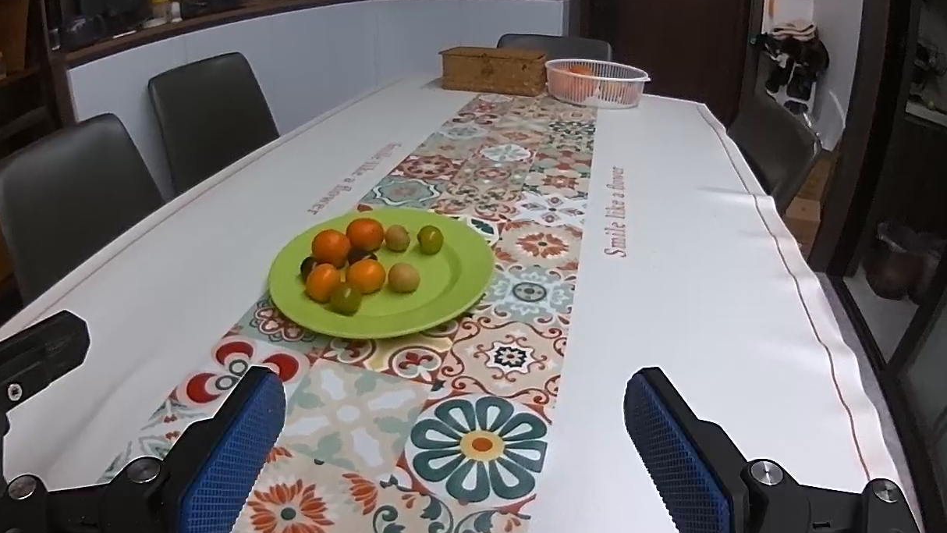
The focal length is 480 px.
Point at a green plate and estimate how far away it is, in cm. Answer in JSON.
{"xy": [454, 276], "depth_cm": 46.1}
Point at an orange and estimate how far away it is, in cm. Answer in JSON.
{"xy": [328, 248], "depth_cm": 45.9}
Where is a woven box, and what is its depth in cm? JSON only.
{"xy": [471, 69], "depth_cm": 115.3}
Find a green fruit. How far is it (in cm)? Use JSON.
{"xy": [428, 237], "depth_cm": 49.4}
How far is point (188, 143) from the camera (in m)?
1.089
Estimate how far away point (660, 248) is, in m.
0.515
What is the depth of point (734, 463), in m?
0.073
